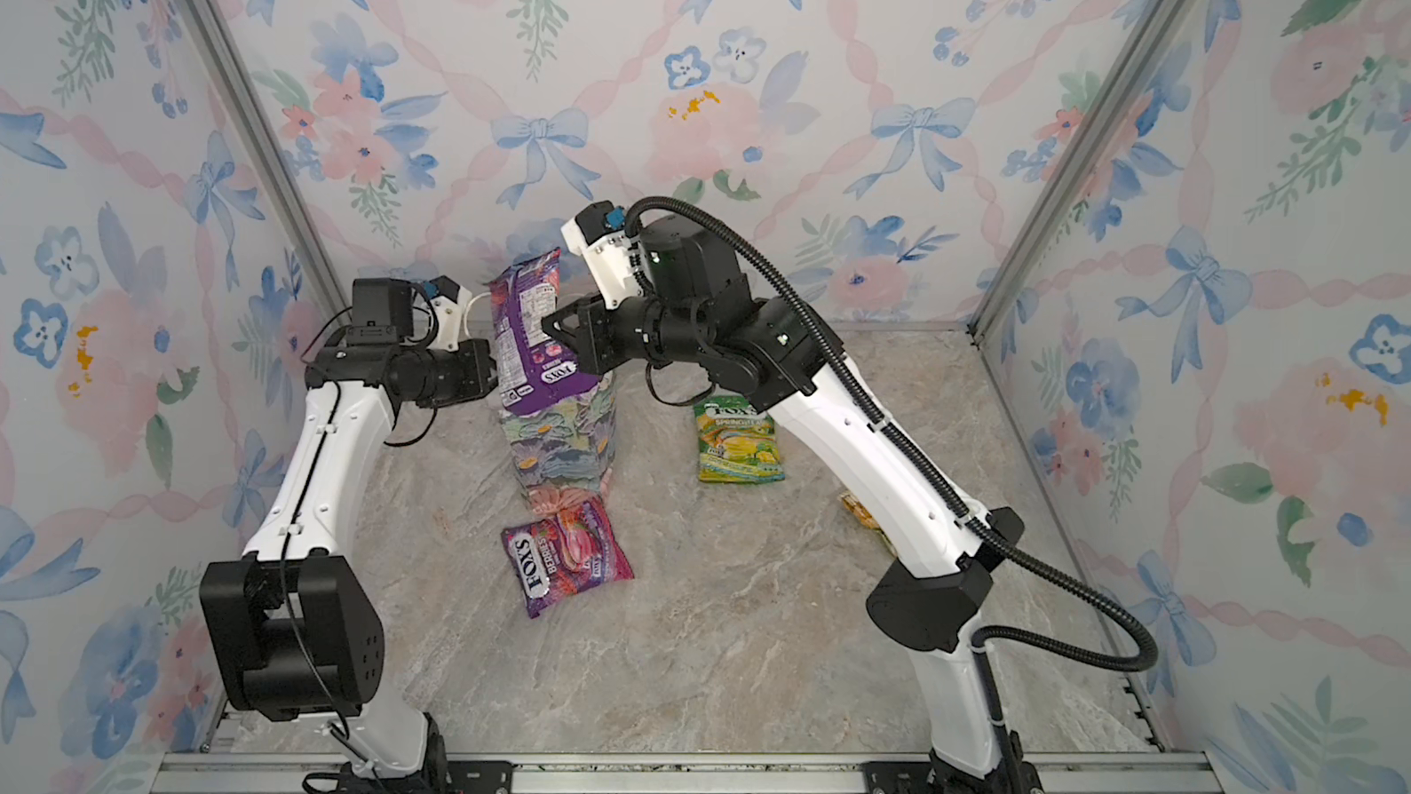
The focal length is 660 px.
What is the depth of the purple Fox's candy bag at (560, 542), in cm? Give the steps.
True span ~ 14.2 cm
Opposite edges: (512, 561), (608, 524)
Span in the image = sqrt((608 - 512)**2 + (561 - 524)**2) = 103 px
Distance from the camera = focal length * true span / span in the image = 660 * 14.2 / 103 = 91.0 cm
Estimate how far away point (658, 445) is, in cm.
107.2
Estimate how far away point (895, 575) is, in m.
0.557
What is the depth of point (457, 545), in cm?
95.6
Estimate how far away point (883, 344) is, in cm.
121.6
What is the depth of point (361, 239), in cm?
112.0
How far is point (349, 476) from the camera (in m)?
0.511
